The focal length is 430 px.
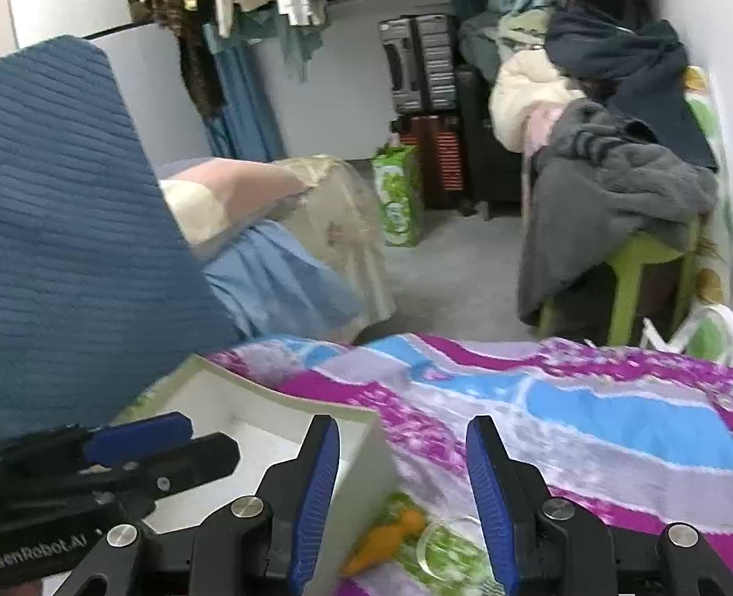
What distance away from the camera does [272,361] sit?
19.92 inches

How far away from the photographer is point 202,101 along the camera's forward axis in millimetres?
1591

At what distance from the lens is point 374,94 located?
211.5 cm

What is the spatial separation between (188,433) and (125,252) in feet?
1.012

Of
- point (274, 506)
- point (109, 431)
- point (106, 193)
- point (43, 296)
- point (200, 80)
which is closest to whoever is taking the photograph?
point (274, 506)

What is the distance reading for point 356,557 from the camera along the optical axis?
303 millimetres

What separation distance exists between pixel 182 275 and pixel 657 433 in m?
0.554

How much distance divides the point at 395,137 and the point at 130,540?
170.6cm

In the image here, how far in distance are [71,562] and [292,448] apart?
376mm

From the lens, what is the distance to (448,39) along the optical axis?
1.328 meters

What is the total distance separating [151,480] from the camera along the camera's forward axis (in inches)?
4.85

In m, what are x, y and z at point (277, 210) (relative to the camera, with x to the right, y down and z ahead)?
(-0.146, -0.142, 0.675)

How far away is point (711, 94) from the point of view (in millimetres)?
642

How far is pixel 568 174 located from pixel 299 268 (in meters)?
0.508

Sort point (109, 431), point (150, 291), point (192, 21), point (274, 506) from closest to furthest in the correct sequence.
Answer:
point (274, 506)
point (109, 431)
point (150, 291)
point (192, 21)

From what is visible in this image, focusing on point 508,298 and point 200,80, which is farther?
point 200,80

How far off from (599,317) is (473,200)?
95.1 centimetres

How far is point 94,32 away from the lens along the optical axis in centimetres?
154.6

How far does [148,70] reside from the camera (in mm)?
1931

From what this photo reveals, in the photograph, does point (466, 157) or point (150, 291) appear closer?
point (150, 291)

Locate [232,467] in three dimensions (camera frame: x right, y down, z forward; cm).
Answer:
(-5.5, 6.8, 15.8)

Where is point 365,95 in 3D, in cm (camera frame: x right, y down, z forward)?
(-1.8, -109.9, 213.2)
